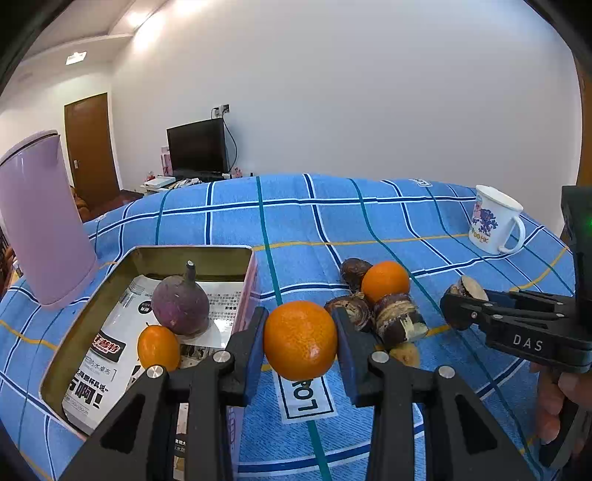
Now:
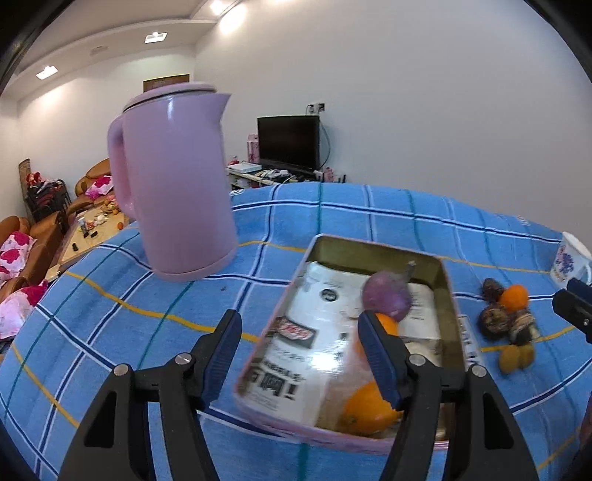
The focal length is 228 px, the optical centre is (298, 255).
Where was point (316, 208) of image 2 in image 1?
[156, 218]
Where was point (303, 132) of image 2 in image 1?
[209, 137]
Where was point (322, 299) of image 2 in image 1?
[139, 312]
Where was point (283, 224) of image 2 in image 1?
[129, 240]
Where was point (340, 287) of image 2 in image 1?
hidden
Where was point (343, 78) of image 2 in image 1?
[245, 76]
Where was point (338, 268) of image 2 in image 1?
[163, 277]
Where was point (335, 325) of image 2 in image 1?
hidden
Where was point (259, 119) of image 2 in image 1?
[169, 130]
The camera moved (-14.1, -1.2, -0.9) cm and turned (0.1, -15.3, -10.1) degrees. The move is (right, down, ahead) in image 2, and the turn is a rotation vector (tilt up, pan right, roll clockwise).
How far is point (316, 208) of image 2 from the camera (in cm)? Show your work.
Same point in image 1: (156, 218)
Lens distortion: too large to triangulate
Estimated depth: about 34.3 cm
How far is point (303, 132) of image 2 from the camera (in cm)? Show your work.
Same point in image 1: (209, 137)
Lens distortion: too large to triangulate
Estimated depth: about 161.4 cm
